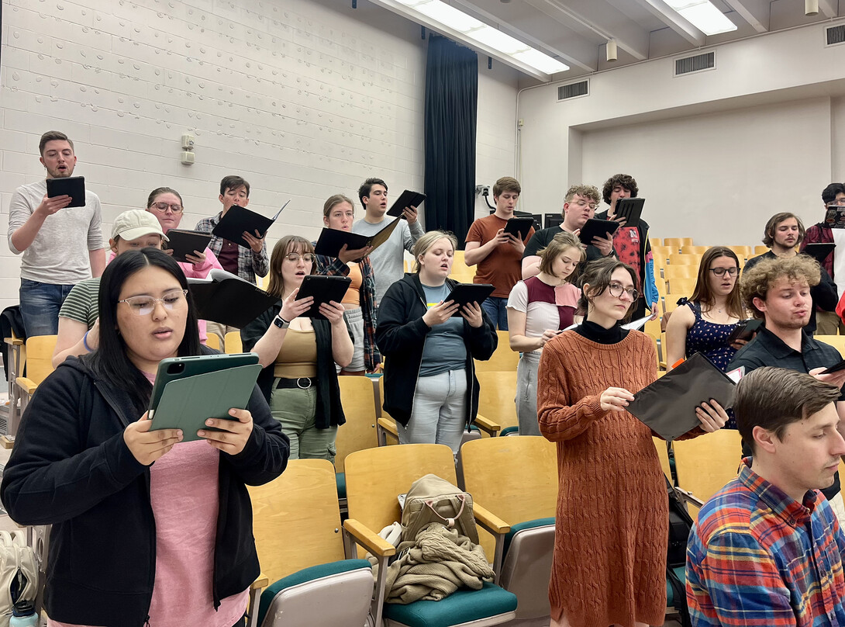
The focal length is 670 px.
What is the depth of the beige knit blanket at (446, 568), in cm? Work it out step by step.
Endpoints: (387, 574), (494, 574)
Real span ≈ 33.1 cm
Span in pixels = 494 − 387 = 107 px
Distance from the camera = focal length × real span / span in pixels = 670 × 33.1 / 107 = 207.3 cm
